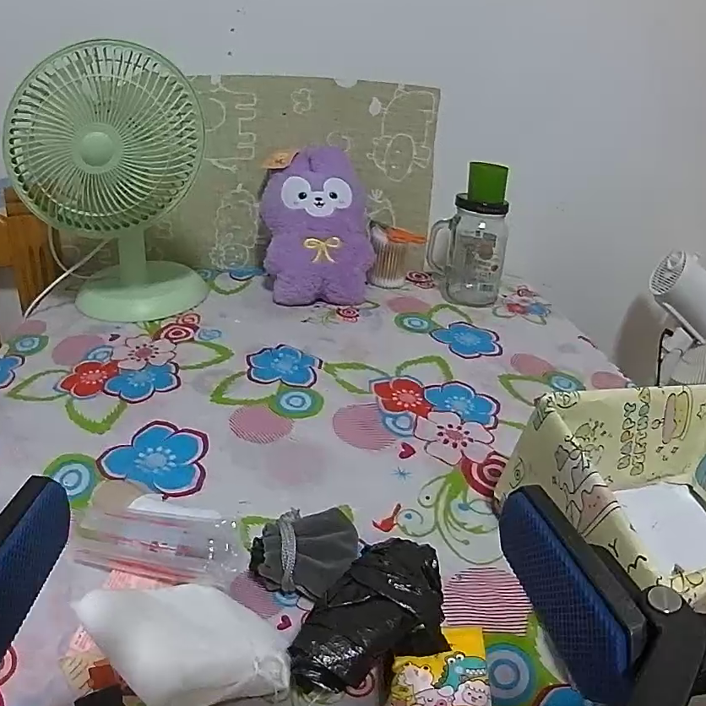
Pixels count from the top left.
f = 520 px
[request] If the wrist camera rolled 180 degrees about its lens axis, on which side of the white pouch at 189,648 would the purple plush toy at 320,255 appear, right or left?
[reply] left
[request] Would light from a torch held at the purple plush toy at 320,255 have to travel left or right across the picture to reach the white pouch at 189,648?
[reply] left
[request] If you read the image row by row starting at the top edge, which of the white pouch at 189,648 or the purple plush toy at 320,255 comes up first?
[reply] the purple plush toy
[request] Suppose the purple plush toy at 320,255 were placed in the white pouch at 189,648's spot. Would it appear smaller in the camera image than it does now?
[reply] no
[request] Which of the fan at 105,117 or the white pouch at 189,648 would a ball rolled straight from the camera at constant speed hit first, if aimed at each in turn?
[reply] the white pouch
